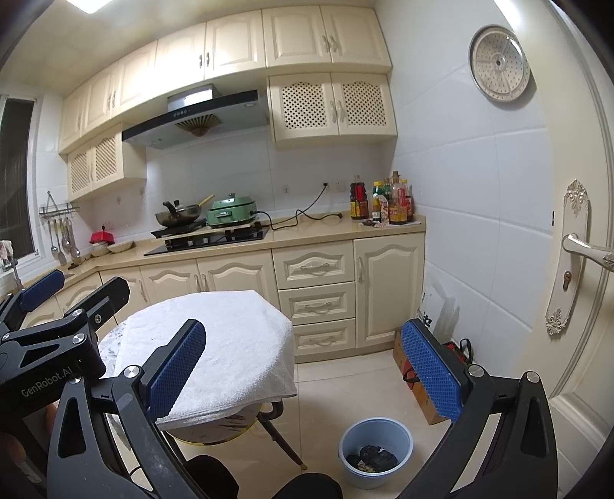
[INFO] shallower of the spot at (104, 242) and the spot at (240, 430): the spot at (240, 430)
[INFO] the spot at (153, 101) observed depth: 101 cm
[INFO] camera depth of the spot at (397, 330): 127 cm
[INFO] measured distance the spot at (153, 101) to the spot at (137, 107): 12 cm
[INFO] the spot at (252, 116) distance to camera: 124 cm
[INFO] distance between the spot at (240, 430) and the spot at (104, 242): 184 cm
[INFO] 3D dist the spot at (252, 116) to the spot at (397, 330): 155 cm
